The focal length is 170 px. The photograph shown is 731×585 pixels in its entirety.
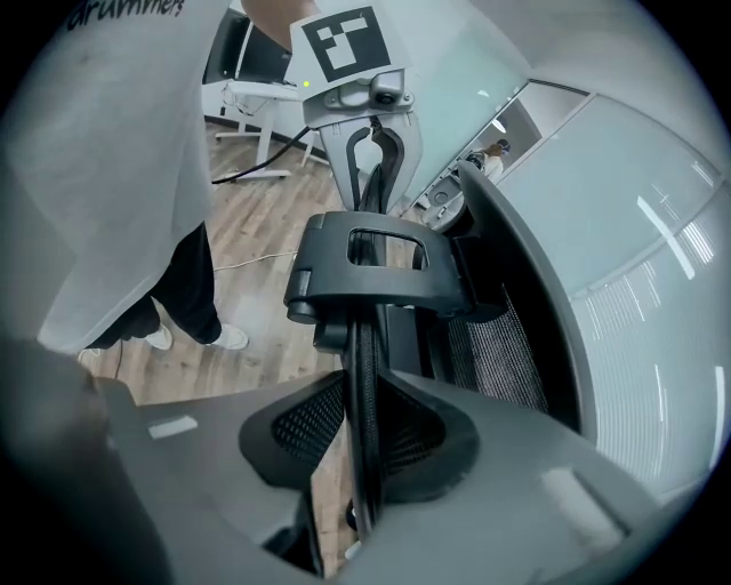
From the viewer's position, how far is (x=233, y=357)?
0.81 metres

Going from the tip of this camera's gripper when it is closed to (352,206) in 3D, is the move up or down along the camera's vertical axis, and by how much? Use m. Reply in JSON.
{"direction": "up", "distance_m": 0.148}

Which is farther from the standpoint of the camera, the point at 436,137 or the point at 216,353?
the point at 436,137

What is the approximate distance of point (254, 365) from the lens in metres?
0.85

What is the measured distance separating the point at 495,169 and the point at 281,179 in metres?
2.33

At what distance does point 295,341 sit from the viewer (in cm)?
102.0

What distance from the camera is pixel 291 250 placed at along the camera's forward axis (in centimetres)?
127.7

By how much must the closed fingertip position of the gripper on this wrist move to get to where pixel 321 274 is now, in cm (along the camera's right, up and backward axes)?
(-2.1, 6.3, 0.0)

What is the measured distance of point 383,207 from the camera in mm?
187

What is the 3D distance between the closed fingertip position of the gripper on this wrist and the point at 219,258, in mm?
1332

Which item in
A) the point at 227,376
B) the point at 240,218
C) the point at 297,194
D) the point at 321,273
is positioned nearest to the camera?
the point at 321,273

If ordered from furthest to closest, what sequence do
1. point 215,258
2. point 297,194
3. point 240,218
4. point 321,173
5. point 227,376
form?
1. point 321,173
2. point 297,194
3. point 240,218
4. point 215,258
5. point 227,376

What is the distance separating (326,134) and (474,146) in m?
2.79

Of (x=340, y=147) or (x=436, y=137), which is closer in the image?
(x=340, y=147)

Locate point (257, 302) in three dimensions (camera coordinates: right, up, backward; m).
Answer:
(-0.688, -0.072, -0.998)

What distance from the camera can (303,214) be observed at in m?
1.49

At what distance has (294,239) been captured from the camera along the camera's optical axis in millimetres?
1330

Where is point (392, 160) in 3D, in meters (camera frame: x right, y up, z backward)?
(0.031, 0.150, -0.170)

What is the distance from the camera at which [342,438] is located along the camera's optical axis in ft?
2.83

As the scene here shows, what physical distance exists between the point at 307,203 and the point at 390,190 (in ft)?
5.57

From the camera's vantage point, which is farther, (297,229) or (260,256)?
(297,229)

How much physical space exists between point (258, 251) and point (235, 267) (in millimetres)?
207

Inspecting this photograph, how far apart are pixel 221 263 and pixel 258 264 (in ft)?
0.86

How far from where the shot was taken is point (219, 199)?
1.10m

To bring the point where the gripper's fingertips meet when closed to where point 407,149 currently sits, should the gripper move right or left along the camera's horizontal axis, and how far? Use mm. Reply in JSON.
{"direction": "right", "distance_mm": 50}

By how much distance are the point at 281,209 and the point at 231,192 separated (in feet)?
1.64

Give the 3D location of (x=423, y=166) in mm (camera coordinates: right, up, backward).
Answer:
(822, 1780, -2084)
